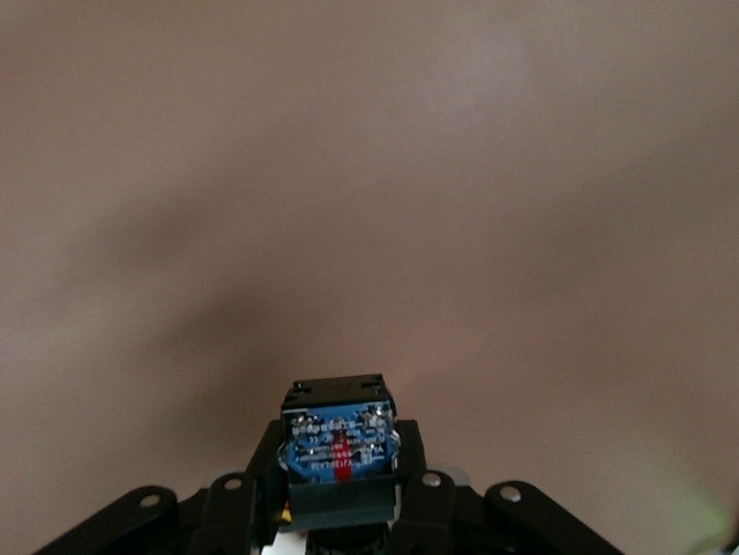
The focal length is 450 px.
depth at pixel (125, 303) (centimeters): 45.3
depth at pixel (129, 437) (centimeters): 47.6
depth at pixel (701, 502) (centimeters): 53.9
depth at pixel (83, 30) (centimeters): 41.0
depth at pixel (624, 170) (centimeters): 46.3
